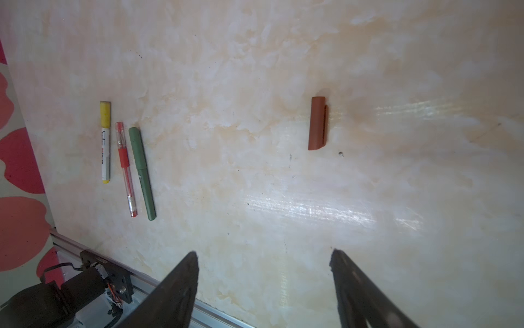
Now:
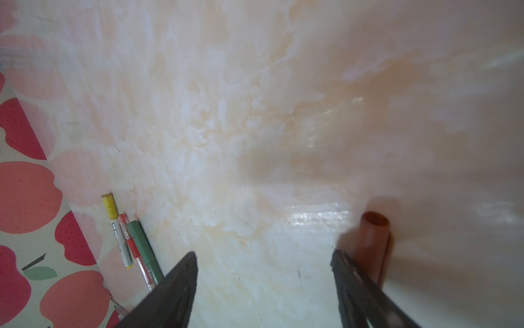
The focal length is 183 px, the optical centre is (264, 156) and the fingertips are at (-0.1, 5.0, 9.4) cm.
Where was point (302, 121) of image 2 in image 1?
[321, 46]
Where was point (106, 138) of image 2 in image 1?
[127, 44]
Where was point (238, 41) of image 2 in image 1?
out of view
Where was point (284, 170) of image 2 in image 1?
[300, 79]
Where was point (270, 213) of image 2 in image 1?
[282, 111]
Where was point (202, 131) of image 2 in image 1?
[243, 45]
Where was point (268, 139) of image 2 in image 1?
[295, 56]
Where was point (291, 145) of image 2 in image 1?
[310, 61]
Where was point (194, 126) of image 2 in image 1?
[236, 41]
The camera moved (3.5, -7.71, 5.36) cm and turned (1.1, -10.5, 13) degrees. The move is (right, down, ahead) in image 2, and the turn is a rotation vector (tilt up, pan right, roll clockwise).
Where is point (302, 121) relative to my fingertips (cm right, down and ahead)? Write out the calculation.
Same point in image 1: (321, 46)
Lens distortion: small, but non-square pixels can throw off triangulation
Depth ≈ 8.8 cm
Right of the camera = (x − centre x) × depth ÷ focal length = (302 − 264) × 8.8 ÷ 183 = 1.8 cm
Down from the camera = (y − centre y) × depth ÷ focal length = (121 − 156) × 8.8 ÷ 183 = -1.7 cm
From the fingertips = (right, down, depth) − fingertips = (1.8, -1.7, 8.8) − (-0.1, 5.0, 9.4) = (1.9, -6.7, -0.6) cm
Is that point where the fingertips would close? no
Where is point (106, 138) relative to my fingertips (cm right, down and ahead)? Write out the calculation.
Same point in image 1: (127, 44)
Lens distortion: small
Corrected for the turn = (127, 44) rotated by (-1.1, 10.5, -13) degrees = (157, 87)
Disparity in x = 157 − 106 = 51 px
Pixels from centre = 157 − 264 = -107 px
Depth = (focal length × move right − pixels from centre × move ahead) ÷ disparity = (183 × 3.5 − (-107) × 5.36) ÷ 51 = (640.5 − (-573.52)) ÷ 51 = 1214.02 ÷ 51 = 23.8 cm
Right of the camera ≈ -20.7 cm
Down from the camera ≈ -2.1 cm
From the fingertips = (right, down, depth) − fingertips = (-20.7, -2.1, 23.8) − (-0.1, 5.0, 9.4) = (-20.6, -7.1, 14.4) cm
Is that point where the fingertips would close? no
